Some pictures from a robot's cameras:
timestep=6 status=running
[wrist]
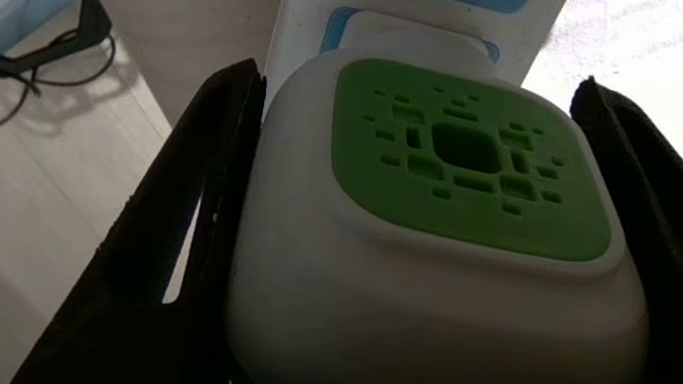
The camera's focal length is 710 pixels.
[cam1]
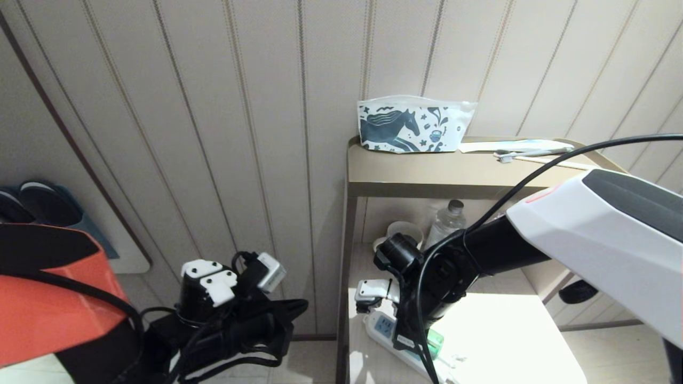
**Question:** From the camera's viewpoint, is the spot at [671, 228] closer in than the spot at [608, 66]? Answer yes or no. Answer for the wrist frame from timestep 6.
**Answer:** yes

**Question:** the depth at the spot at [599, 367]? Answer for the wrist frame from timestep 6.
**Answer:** Approximately 7.8 cm.

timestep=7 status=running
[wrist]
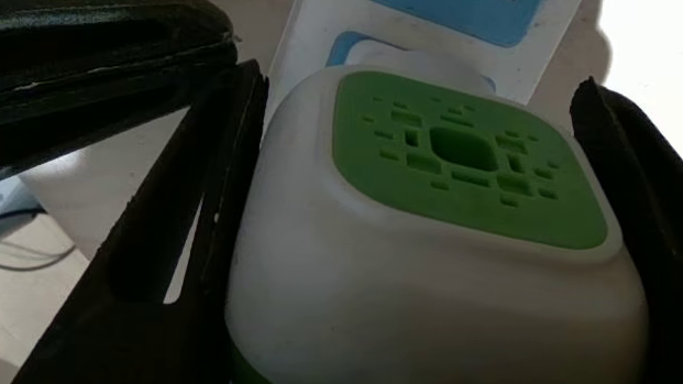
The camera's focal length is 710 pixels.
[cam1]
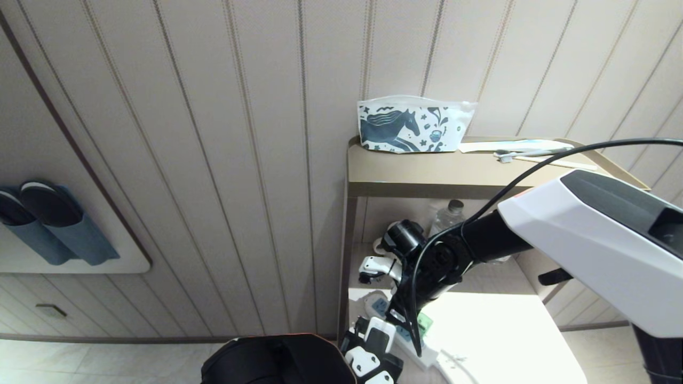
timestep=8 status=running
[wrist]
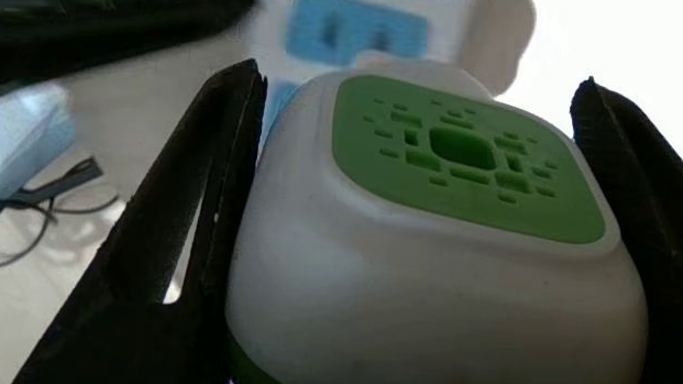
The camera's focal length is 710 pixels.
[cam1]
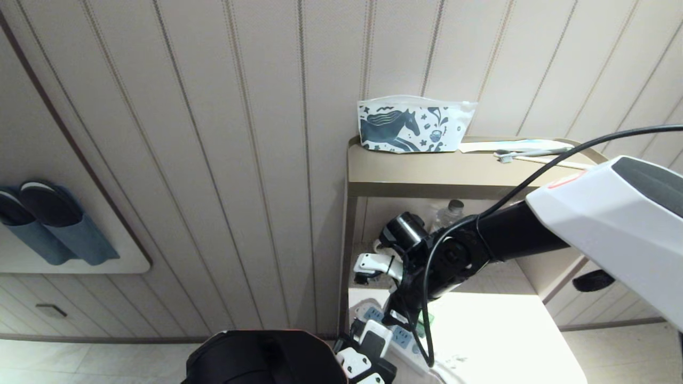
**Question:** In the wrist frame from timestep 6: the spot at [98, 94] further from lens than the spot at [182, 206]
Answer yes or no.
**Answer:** yes

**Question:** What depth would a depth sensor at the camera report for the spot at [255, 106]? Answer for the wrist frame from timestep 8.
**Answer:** About 11.2 cm from the camera.

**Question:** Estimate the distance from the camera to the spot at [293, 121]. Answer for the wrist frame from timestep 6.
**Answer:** I'd estimate 9.2 cm.

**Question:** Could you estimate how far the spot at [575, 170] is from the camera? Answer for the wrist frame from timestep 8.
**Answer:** It's roughly 9.2 cm from the lens.

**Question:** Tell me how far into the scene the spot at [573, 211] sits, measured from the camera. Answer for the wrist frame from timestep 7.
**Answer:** I'd estimate 8.5 cm.

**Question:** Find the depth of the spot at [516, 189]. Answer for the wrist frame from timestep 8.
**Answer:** About 8.7 cm from the camera.

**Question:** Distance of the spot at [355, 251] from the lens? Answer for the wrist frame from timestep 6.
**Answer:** Maybe 7.7 cm.

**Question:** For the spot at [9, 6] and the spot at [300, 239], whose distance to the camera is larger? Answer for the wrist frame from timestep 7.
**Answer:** The spot at [9, 6] lies farther out.

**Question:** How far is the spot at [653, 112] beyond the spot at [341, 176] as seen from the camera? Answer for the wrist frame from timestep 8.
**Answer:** Looks like 12.7 cm.

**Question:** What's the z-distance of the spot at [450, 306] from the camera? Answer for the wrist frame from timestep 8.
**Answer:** Estimated at 7.3 cm.

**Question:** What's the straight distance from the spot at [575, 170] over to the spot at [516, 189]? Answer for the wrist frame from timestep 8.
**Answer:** The distance is about 1.1 cm.

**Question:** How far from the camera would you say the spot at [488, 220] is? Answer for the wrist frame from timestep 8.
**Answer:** Estimated at 7.8 cm.

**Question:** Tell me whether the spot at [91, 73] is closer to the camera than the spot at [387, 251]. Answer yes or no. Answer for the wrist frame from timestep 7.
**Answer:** no

